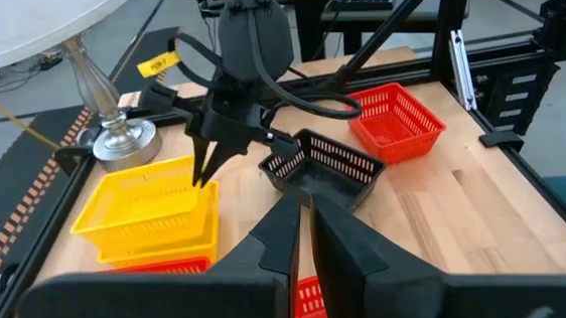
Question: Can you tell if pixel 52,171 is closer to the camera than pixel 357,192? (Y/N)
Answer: N

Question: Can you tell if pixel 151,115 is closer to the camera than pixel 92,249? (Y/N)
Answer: N

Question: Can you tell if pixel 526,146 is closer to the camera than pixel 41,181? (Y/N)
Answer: Y

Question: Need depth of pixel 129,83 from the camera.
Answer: Approx. 269 centimeters

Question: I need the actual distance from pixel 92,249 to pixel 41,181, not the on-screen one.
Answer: Approx. 189 centimeters

